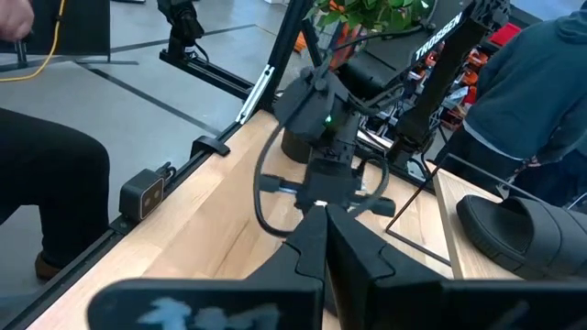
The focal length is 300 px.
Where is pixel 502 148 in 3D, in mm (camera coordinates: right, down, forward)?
(931, -74, 1317)

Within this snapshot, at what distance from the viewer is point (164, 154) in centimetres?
164.5

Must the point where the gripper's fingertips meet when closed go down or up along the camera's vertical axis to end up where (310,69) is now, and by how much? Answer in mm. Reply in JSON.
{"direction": "up", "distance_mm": 126}

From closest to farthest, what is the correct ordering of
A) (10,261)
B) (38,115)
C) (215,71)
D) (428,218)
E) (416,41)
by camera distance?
(416,41) < (428,218) < (215,71) < (10,261) < (38,115)

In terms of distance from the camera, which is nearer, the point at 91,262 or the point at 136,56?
the point at 91,262

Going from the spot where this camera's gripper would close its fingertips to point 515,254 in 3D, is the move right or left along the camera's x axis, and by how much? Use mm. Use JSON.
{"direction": "right", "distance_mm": 212}

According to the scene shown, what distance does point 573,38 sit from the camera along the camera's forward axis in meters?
1.131

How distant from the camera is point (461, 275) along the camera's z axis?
0.281m

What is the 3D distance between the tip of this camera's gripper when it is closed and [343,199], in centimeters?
27.3

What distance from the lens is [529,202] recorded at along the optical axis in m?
0.315

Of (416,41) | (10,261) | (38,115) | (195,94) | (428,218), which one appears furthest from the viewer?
(195,94)

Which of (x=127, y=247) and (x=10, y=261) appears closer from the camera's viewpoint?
(x=127, y=247)

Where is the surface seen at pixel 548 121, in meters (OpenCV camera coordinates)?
(1.058, -0.183, 1.219)

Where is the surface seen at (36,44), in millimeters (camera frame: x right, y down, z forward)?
(-1603, -750, 1816)

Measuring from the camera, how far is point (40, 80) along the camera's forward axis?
1.743 metres

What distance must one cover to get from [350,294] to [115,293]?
54mm

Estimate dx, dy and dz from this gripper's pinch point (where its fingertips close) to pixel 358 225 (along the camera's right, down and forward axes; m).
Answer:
(0.007, -0.001, -0.025)

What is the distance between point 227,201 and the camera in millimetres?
437

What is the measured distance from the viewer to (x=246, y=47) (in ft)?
11.352

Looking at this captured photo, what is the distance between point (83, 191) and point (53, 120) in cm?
113.8

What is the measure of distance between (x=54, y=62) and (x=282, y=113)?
91.52 inches

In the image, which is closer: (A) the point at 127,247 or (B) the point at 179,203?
(A) the point at 127,247

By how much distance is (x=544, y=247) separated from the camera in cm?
28.6

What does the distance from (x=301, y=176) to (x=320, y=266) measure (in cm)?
49.6

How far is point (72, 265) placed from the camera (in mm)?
286

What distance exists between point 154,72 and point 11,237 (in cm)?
163.0

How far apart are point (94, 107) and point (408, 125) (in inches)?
71.43
